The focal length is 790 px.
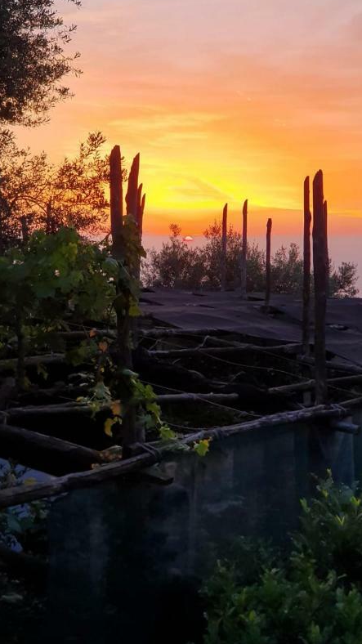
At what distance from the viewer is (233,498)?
6.96 meters

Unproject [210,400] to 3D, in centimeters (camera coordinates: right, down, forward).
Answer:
(31, 83, 828)

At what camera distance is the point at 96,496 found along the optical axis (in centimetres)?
561

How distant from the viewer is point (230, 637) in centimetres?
516

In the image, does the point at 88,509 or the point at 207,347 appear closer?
the point at 88,509

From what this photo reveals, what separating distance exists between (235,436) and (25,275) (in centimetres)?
323

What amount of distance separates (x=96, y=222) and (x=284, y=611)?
12.6 metres

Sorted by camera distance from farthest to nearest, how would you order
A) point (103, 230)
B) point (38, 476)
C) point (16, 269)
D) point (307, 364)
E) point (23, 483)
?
point (103, 230) > point (307, 364) > point (38, 476) > point (23, 483) > point (16, 269)

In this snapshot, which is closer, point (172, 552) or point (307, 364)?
point (172, 552)

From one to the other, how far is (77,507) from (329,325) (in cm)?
1073

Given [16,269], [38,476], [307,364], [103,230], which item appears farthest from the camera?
[103,230]

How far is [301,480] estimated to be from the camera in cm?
819

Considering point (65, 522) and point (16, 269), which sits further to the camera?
point (65, 522)

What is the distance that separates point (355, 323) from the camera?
16.4 metres

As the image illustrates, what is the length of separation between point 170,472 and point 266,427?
1684 mm

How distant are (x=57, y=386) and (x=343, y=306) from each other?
11.9m

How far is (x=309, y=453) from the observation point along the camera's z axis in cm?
841

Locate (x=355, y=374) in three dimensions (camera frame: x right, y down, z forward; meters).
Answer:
(2.61, 0.79, 11.80)

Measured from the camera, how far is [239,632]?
514cm

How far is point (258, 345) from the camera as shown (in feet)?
43.1

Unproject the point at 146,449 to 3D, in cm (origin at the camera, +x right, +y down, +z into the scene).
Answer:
(-25, 94, 582)

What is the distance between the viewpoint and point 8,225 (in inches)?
616

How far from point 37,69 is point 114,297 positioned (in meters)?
12.1
